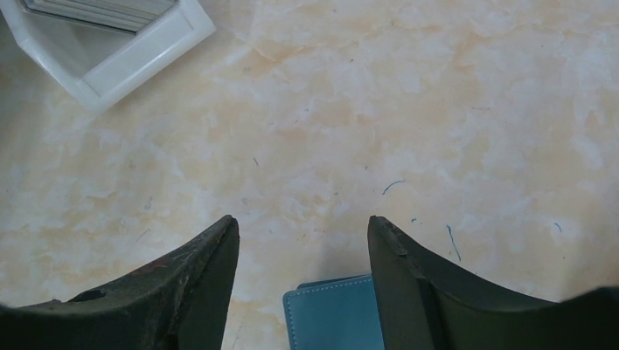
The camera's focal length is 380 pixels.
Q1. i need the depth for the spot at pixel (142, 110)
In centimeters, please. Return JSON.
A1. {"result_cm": 32.3}

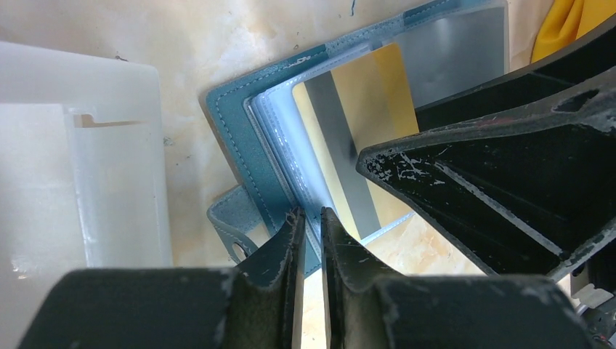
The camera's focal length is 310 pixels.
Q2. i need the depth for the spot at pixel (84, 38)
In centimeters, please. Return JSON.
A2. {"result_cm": 10.4}

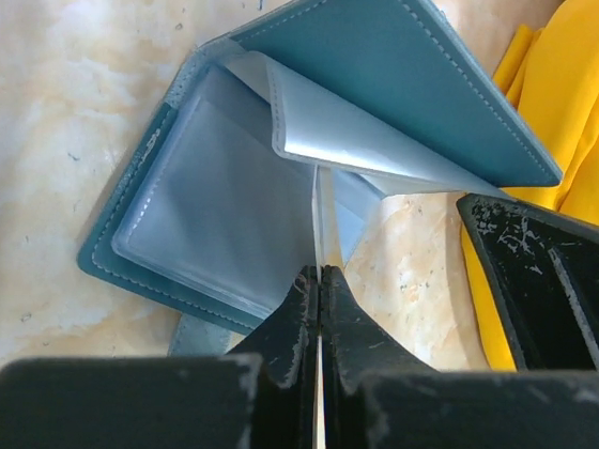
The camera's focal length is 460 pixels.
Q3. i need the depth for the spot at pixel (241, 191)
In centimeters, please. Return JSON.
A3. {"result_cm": 15.7}

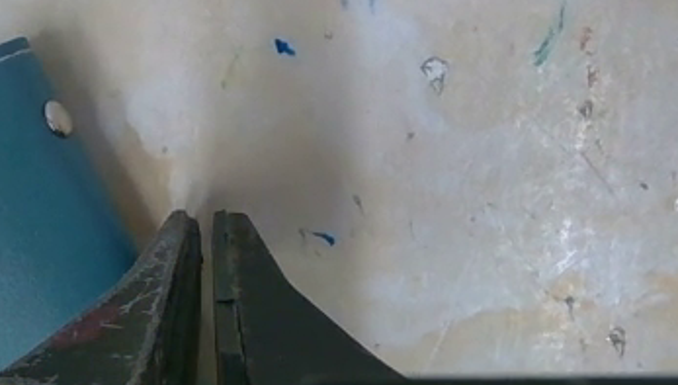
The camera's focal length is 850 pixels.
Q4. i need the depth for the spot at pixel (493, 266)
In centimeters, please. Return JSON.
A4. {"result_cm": 15.4}

